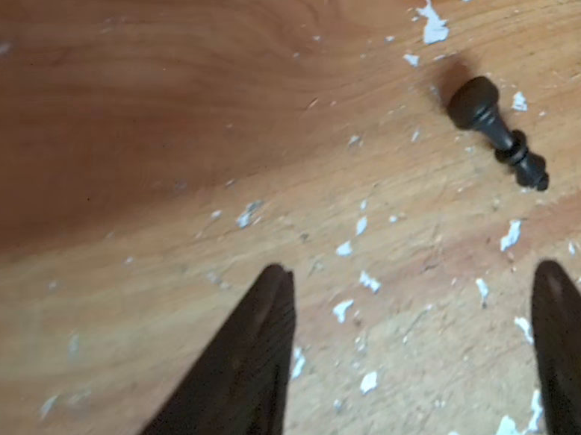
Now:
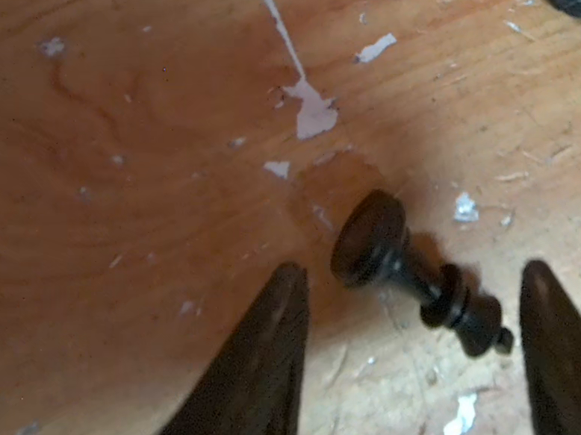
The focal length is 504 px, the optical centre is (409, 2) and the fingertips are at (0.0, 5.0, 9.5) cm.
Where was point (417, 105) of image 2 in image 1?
[494, 32]
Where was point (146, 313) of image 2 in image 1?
[329, 139]
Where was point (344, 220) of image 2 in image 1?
[451, 96]
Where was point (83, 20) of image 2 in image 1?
out of view
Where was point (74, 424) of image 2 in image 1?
[282, 204]
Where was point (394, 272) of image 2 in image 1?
[487, 125]
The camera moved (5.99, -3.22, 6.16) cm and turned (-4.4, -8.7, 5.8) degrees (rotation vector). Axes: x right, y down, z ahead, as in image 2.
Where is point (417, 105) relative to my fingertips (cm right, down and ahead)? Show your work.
Same point in image 1: (494, 32)
Lens distortion: small
Corrected for the turn = (494, 32) rotated by (4.4, 8.7, -5.8) degrees = (576, -19)
Shift in x = 576 - 417 = 159 px
Pixels from centre = 576 - 409 = 167 px
Depth = (focal length * move right - pixels from centre * move ahead) / shift = (504 * 5.99 - 167 * 6.16) / 159 = (3018.96 - 1028.72) / 159 = 1990.24 / 159 = 12.5 cm
Right of the camera ≈ 0.2 cm
Down from the camera ≈ 2.4 cm
Offset = (right, down, depth) - fingertips = (0.2, 2.4, 12.5) - (0.0, 5.0, 9.5) = (0.2, -2.6, 3.0) cm
Between the fingers? no
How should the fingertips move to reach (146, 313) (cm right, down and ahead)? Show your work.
Same point in image 1: (329, 139)
Lens distortion: small
Corrected for the turn = (329, 139) rotated by (4.4, 8.7, -5.8) degrees = (419, 100)
Shift in x = 419 - 146 = 273 px
Pixels from centre = 419 - 409 = 10 px
Depth = (focal length * move right - pixels from centre * move ahead) / shift = (504 * 5.99 - 10 * 6.16) / 273 = (3018.96 - 61.6) / 273 = 2957.36 / 273 = 10.8 cm
Right of the camera ≈ -5.7 cm
Down from the camera ≈ 6.3 cm
Offset = (right, down, depth) - fingertips = (-5.7, 6.3, 10.8) - (0.0, 5.0, 9.5) = (-5.7, 1.3, 1.3) cm
Between the fingers? no
